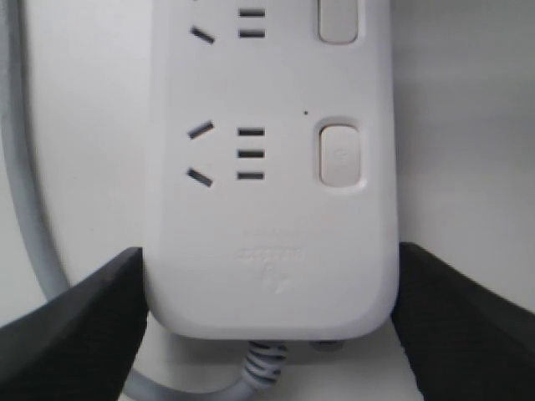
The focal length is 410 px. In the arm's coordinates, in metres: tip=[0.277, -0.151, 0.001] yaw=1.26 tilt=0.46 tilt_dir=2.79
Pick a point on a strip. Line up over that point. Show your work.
Strip: pixel (267, 251)
Going straight down, the gripper lands at: (271, 291)
Gap right in the image ≈ -0.002 m
Gap up in the image ≈ 0.012 m
Image right, in the arm's axes = (cos(yaw), sin(yaw)) = (cos(1.26), sin(1.26)) = (0.306, 0.952)
Image up, in the arm's axes = (-sin(yaw), cos(yaw)) = (-0.952, 0.306)
Move = gap right · image right + gap up · image up = -0.002 · (0.306, 0.952) + 0.012 · (-0.952, 0.306) = (-0.012, 0.002) m
New position = tip + move = (0.277, -0.151) + (-0.012, 0.002) = (0.265, -0.149) m
Length of the move = √((-0.012)² + 0.002²) = 0.012 m
Lined up already (within 0.02 m)? 0.012 < 0.02, so yes
